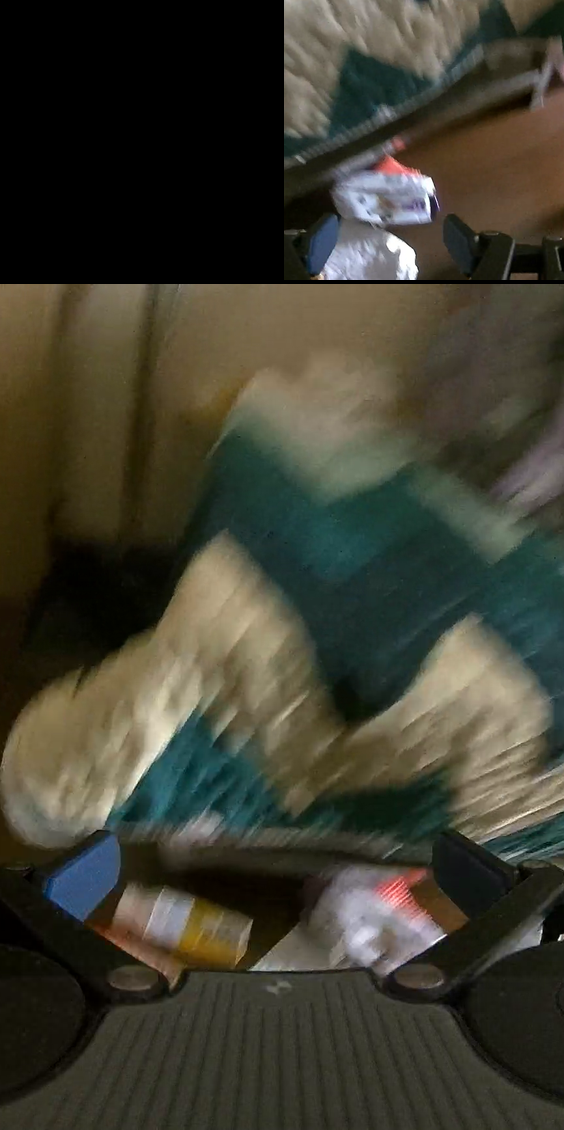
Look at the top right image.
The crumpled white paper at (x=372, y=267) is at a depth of 17.3 inches.
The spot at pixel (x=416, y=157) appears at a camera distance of 20.3 inches.
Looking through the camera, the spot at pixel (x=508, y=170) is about 19.2 inches away.
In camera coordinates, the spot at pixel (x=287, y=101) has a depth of 9.3 inches.
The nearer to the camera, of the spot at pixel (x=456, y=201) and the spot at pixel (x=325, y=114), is the spot at pixel (x=325, y=114).
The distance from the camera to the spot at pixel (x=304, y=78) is 8.9 inches.
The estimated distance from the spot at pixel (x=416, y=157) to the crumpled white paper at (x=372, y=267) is 8.1 inches.
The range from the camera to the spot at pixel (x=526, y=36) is 14.0 inches.
